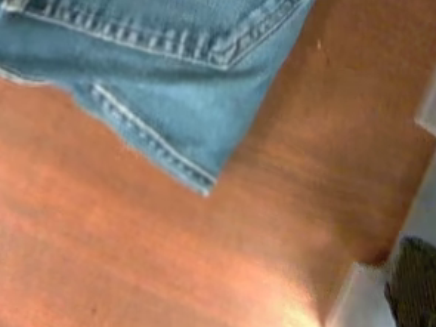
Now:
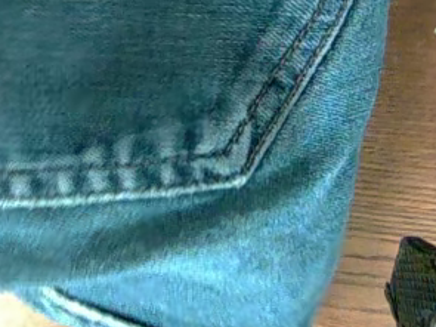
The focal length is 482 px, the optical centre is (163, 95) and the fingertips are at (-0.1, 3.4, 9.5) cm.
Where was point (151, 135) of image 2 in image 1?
[196, 34]
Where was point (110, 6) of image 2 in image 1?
out of view
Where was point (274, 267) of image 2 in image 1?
[226, 108]
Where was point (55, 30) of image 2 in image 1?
out of view
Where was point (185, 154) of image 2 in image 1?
[207, 47]
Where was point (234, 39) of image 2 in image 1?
[241, 8]
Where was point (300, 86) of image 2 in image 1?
[260, 39]
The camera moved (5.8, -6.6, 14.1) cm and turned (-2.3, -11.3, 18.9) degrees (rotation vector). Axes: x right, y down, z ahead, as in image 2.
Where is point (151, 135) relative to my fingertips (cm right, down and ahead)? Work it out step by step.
Same point in image 1: (196, 34)
Lens distortion: small
With the camera's turn undone = (196, 34) rotated by (2.3, 11.3, -18.9) degrees = (267, -11)
Parallax in y = -11 - 135 = -146 px
Pixels from centre = -11 - 95 = -106 px
Depth = (focal length × move down - pixels from centre × move ahead) / parallax = (482 × (-6.6) - (-106) × 14.1) / (-146) = (-3181.2 - (-1494.6)) / (-146) = -1686.6 / (-146) = 11.6 cm
Right of the camera = (x - centre x) × depth / focal length = (151 - 163) × 11.6 / 482 = -0.3 cm
Down from the camera = (y - centre y) × depth / focal length = (135 - 95) × 11.6 / 482 = 1.0 cm
From the fingertips = (right, down, depth) - fingertips = (-0.3, 1.0, 11.6) - (-0.1, 3.4, 9.5) = (-0.2, -2.4, 2.1) cm
If I closed now, would that point be between the fingertips? no
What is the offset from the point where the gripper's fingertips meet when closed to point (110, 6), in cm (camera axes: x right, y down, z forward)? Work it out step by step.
Same point in image 1: out of view, so can't triangulate
Estimated depth ≈ 11.2 cm
Right of the camera = (x - centre x) × depth / focal length = (110 - 163) × 11.2 / 482 = -1.2 cm
Down from the camera = (y - centre y) × depth / focal length = (6 - 95) × 11.2 / 482 = -2.1 cm
From the fingertips = (right, down, depth) - fingertips = (-1.2, -2.1, 11.2) - (-0.1, 3.4, 9.5) = (-1.1, -5.5, 1.7) cm
If I closed now, would that point be between the fingertips? no
